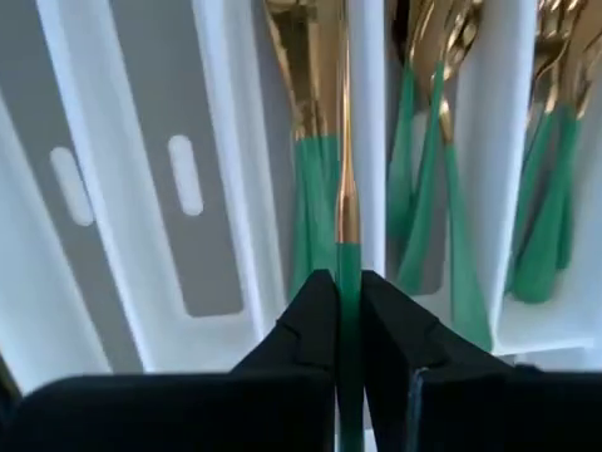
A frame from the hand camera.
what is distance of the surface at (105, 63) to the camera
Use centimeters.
15.7 centimeters.
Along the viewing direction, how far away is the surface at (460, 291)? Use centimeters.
21.3 centimeters.
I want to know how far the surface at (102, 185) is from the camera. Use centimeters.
17.0 centimeters.
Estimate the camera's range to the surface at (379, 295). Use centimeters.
8.9 centimeters.
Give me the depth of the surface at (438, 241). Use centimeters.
21.0 centimeters.
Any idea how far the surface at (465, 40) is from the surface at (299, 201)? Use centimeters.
9.7 centimeters.
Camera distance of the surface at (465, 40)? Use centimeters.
16.7 centimeters.
